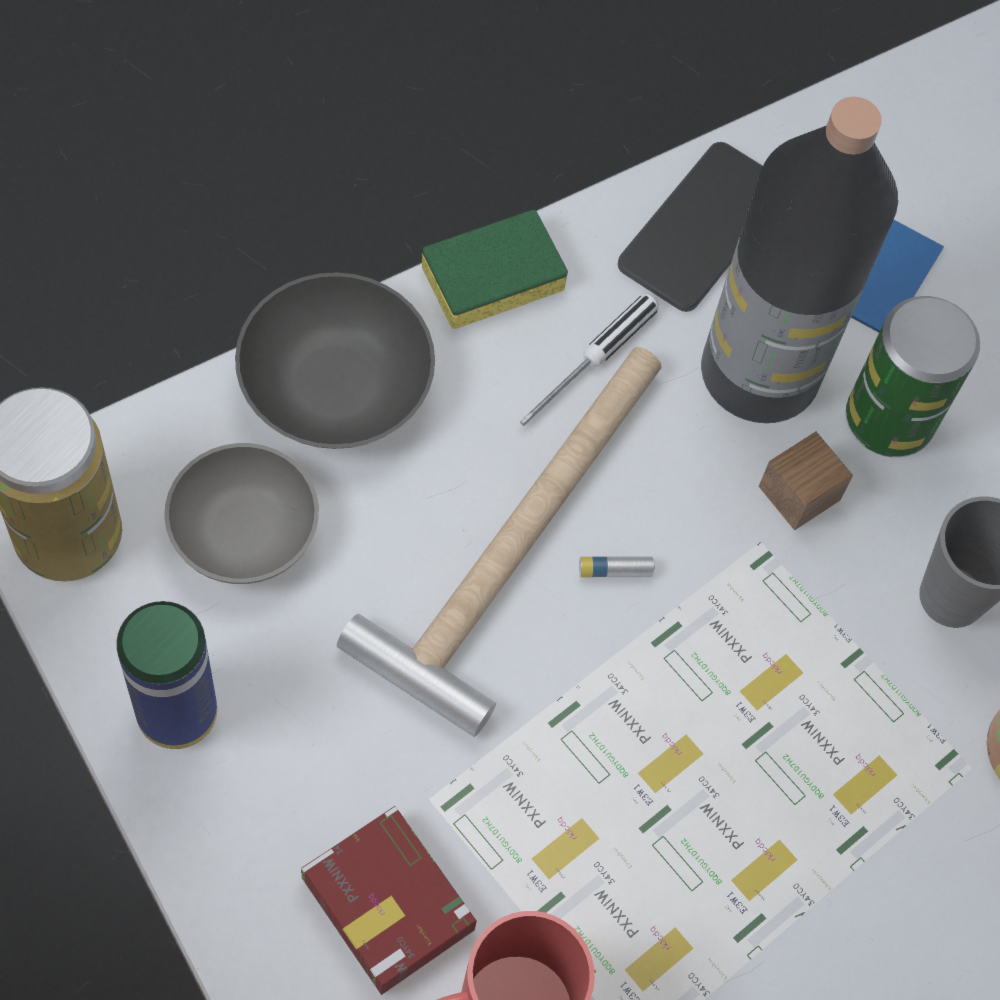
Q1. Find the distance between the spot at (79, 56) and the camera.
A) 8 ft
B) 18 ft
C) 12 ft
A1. A) 8 ft

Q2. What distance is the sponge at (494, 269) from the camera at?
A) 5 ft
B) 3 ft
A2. A) 5 ft

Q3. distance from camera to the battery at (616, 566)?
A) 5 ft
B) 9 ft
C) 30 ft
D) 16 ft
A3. A) 5 ft

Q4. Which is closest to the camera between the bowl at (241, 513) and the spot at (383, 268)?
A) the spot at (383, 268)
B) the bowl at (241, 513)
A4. B) the bowl at (241, 513)

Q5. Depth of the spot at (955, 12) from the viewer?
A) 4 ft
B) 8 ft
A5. B) 8 ft

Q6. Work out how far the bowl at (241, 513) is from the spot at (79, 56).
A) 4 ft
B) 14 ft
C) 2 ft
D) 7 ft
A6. A) 4 ft

